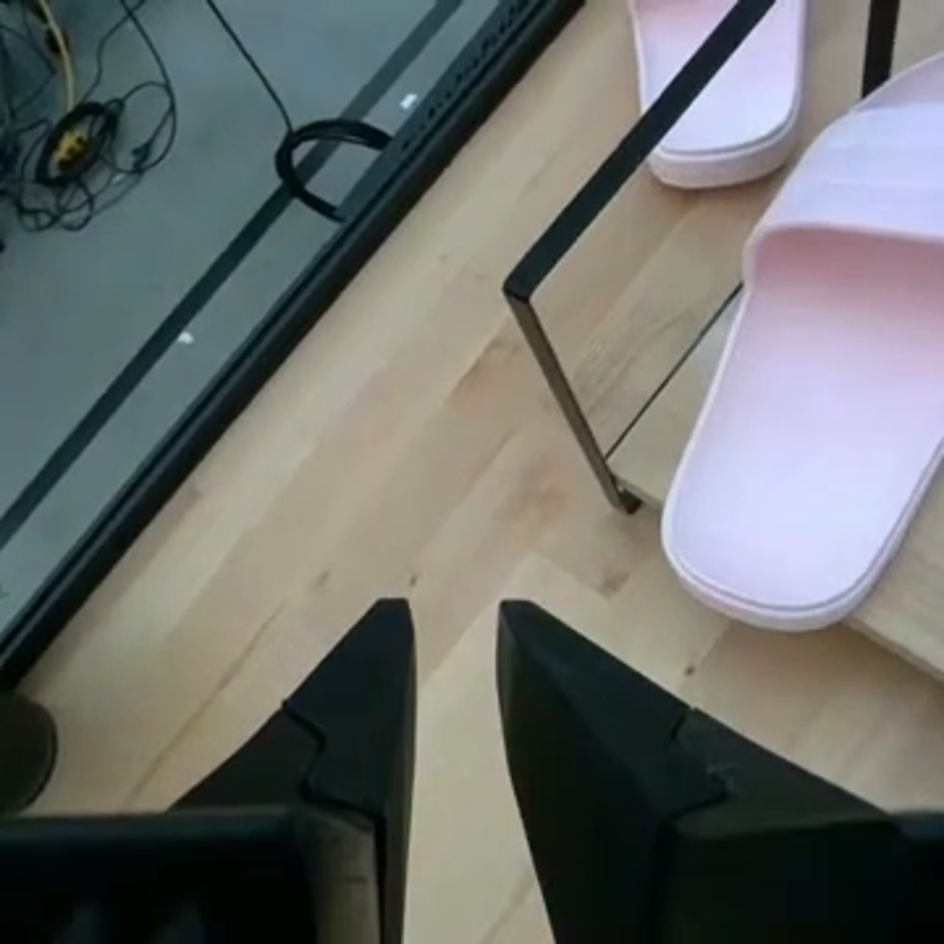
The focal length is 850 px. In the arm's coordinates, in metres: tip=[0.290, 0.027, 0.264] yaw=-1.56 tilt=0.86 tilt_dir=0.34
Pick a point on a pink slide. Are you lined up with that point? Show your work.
Pink slide: at (919, 226)
Spot straight below the gripper: (642, 809)
Offset right in the picture ≈ 0.123 m
Offset up in the picture ≈ 0.172 m
Picture right, in the arm's axes = (cos(yaw), sin(yaw)) = (cos(-1.56), sin(-1.56)) = (0.011, -1.000)
Picture up, in the arm's axes = (-sin(yaw), cos(yaw)) = (1.000, 0.011)
Move = offset right * picture right + offset up * picture up = 0.123 * (0.011, -1.000) + 0.172 * (1.000, 0.011) = (0.173, -0.121) m
Target = tip + move = (0.290, 0.027) + (0.173, -0.121) = (0.463, -0.094) m
Distance to move = sqrt(0.173^2 + (-0.121)^2) = 0.211 m
Lined up (within 0.02 m)? 0.211 >= 0.02, so no
